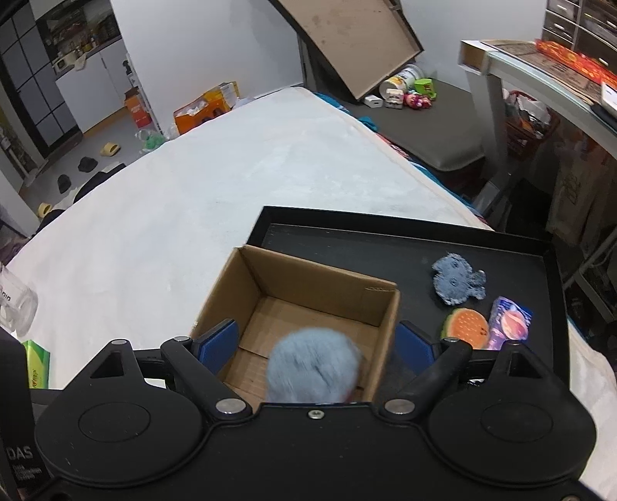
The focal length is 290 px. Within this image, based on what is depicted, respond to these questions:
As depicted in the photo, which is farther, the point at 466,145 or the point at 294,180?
the point at 466,145

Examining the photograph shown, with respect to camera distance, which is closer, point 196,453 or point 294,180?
point 196,453

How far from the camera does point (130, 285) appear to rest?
0.362 metres

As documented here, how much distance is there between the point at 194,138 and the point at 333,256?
45.7 cm

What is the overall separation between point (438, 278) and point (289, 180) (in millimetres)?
273

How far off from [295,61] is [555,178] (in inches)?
55.70

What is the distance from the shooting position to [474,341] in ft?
0.781

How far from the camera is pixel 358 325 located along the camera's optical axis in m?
0.287

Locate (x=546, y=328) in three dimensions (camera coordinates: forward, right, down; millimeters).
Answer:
(255, 280, 91)

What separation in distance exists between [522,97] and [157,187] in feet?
2.730

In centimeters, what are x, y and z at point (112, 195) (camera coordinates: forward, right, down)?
(50.5, -44.5, -12.8)

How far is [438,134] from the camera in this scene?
528mm

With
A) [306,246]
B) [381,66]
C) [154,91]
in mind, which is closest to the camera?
[306,246]

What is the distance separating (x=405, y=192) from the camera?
15.51 inches

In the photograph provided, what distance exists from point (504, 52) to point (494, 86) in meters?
0.061

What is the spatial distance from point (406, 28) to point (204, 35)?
0.994m

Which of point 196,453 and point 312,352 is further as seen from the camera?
point 312,352

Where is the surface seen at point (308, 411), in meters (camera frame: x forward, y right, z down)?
(0.056, -0.002, 0.034)

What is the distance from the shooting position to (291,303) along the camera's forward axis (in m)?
0.310

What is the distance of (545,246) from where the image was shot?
0.953 feet

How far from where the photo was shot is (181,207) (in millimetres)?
444

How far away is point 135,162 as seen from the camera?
0.563 meters

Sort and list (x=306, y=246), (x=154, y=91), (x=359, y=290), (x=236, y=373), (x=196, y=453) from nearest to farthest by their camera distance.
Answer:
(x=196, y=453)
(x=359, y=290)
(x=236, y=373)
(x=306, y=246)
(x=154, y=91)
